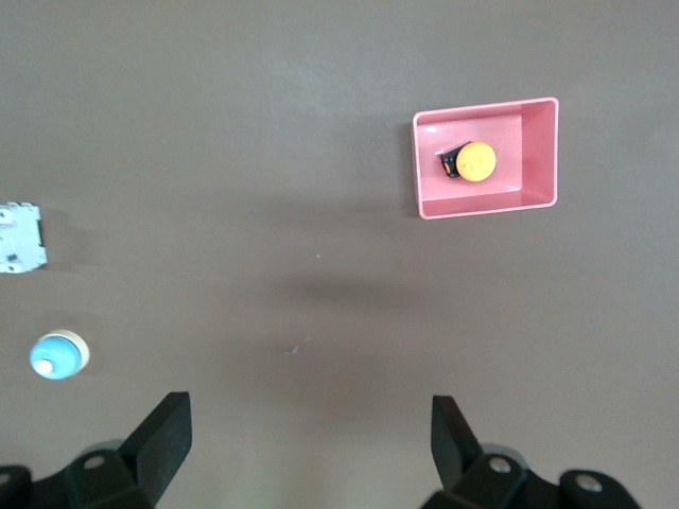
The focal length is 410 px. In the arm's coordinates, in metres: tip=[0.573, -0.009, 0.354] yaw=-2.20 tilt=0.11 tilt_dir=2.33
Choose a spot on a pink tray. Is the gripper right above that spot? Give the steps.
Pink tray: pixel (522, 127)
Spot straight below the gripper: (336, 238)
Offset right in the image ≈ 0.218 m
Offset up in the image ≈ 0.129 m
Image right, in the arm's axes = (cos(yaw), sin(yaw)) = (cos(-2.20), sin(-2.20)) = (-0.589, -0.808)
Image up, in the arm's axes = (-sin(yaw), cos(yaw)) = (0.808, -0.589)
Move = offset right × image right + offset up × image up = 0.218 × (-0.589, -0.808) + 0.129 × (0.808, -0.589) = (-0.024, -0.252) m
New position = tip + move = (0.573, -0.009) + (-0.024, -0.252) = (0.549, -0.261) m
Length of the move = √((-0.024)² + (-0.252)²) = 0.253 m
Lined up (within 0.02 m)? 0.253 ≥ 0.02, so no
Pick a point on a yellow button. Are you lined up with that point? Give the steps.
Yellow button: pixel (474, 163)
Spot straight below the gripper: (336, 238)
Offset right in the image ≈ 0.141 m
Offset up in the image ≈ 0.089 m
Image right, in the arm's axes = (cos(yaw), sin(yaw)) = (cos(-2.20), sin(-2.20)) = (-0.589, -0.808)
Image up, in the arm's axes = (-sin(yaw), cos(yaw)) = (0.808, -0.589)
Move = offset right × image right + offset up × image up = 0.141 × (-0.589, -0.808) + 0.089 × (0.808, -0.589) = (-0.011, -0.166) m
New position = tip + move = (0.573, -0.009) + (-0.011, -0.166) = (0.562, -0.175) m
Length of the move = √((-0.011)² + (-0.166)²) = 0.166 m
Lined up (within 0.02 m)? 0.166 ≥ 0.02, so no
